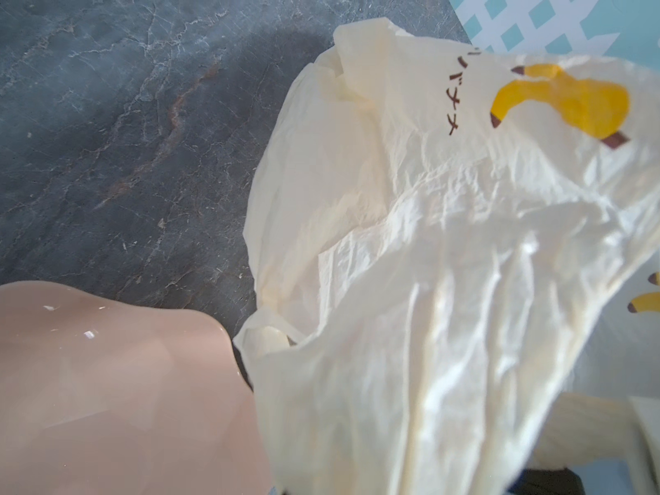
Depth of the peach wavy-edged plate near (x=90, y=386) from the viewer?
about 0.206 metres
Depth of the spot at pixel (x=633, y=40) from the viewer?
about 0.382 metres
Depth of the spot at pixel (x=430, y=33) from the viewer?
about 0.440 metres
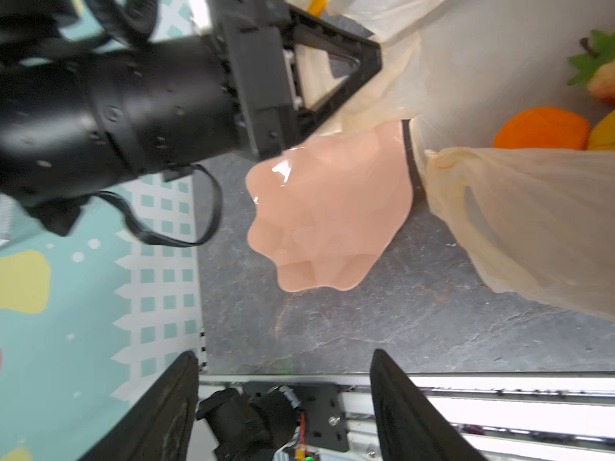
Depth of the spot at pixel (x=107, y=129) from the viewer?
about 0.103 metres
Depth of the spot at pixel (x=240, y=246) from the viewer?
about 0.512 metres
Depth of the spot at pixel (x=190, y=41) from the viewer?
about 0.113 metres
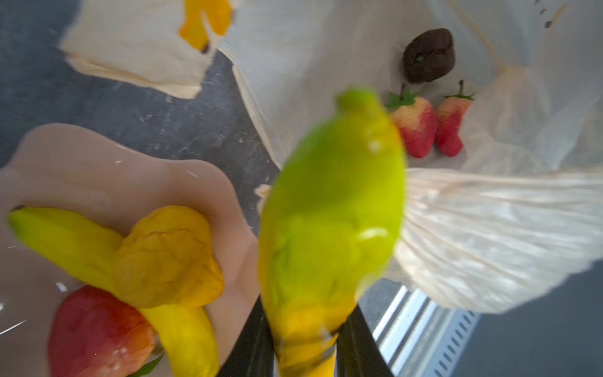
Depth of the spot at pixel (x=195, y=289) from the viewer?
about 0.156 metres
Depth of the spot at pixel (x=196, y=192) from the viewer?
about 0.171 metres
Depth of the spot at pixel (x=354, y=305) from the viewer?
about 0.073 metres
